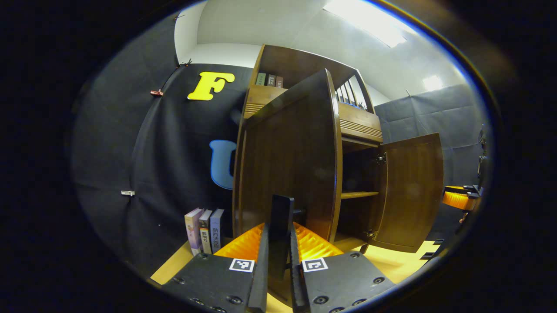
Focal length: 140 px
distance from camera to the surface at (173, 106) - 67.6 centimeters
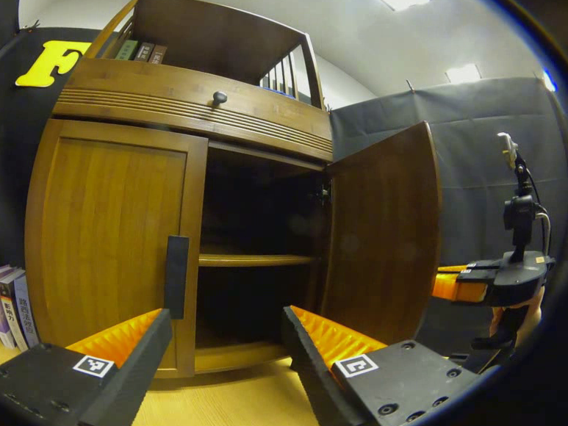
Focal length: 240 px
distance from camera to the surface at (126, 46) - 42.3 centimeters
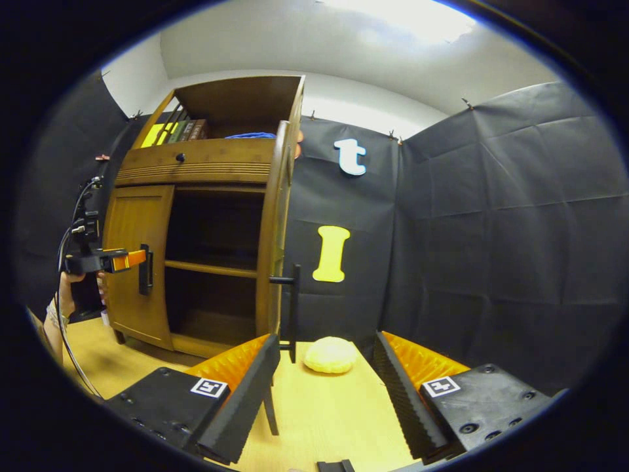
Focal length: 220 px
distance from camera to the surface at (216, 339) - 53.0 centimeters
